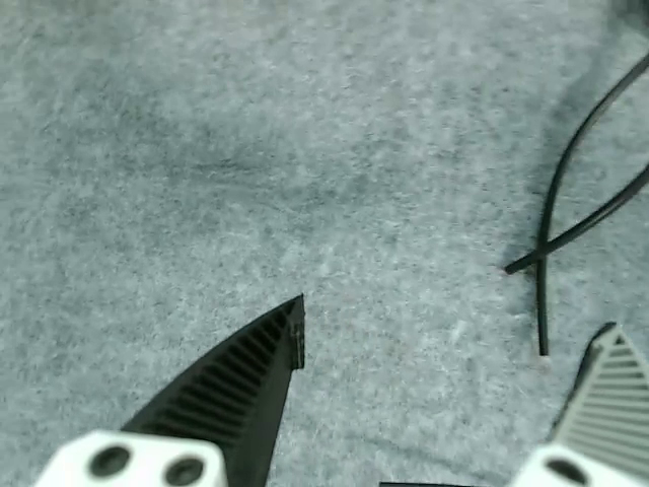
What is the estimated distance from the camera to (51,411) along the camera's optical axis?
216 mm

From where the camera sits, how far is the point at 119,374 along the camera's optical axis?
0.688 feet

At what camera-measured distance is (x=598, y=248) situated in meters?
0.178

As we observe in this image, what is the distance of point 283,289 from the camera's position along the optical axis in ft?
0.646

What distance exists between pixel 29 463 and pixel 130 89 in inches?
7.17

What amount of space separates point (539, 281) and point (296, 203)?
10.2 cm

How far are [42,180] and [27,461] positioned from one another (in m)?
0.134

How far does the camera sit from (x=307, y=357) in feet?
0.643

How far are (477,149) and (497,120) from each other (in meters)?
0.013

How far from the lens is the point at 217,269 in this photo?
0.201m

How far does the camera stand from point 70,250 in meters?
0.211

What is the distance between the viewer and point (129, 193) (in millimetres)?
205

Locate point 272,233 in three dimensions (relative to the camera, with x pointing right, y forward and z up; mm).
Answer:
(-22, 197, 5)

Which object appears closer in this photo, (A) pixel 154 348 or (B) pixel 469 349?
(B) pixel 469 349

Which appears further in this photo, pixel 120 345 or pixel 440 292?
pixel 120 345

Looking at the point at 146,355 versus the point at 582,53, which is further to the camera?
the point at 146,355

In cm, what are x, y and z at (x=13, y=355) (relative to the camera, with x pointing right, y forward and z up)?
(-14.7, 21.8, -5.3)

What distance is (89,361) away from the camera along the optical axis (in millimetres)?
212

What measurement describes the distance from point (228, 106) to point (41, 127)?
0.295 feet

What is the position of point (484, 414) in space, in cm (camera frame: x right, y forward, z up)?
(6.5, 18.7, -6.9)

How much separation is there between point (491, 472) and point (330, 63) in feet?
0.591
